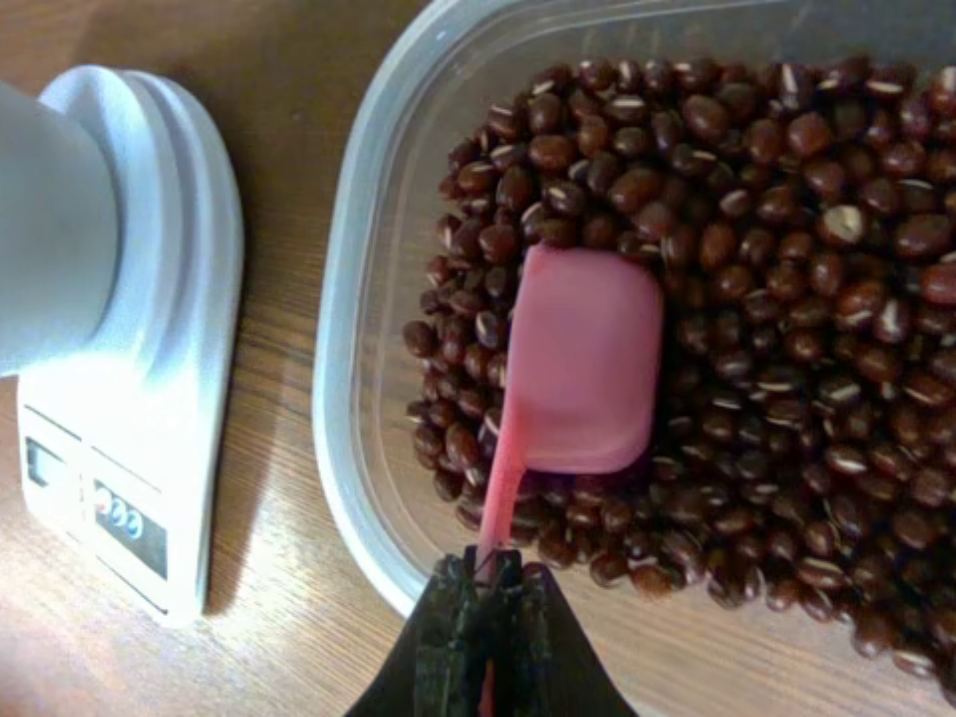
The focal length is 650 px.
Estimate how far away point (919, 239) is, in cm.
9.8
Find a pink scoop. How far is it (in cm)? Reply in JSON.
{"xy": [576, 427], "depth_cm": 10.3}
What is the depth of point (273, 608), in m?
0.25
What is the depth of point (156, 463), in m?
0.26
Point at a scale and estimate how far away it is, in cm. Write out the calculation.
Pixel: (120, 397)
Edge pixels: (110, 577), (148, 75)
Size in pixels = √((148 − 110)² + (577 − 75)²) = 503 px
Physical size ≈ 21.8 cm
Distance = focal length × physical size / size in pixels = 650 × 21.8 / 503 = 28.2 cm
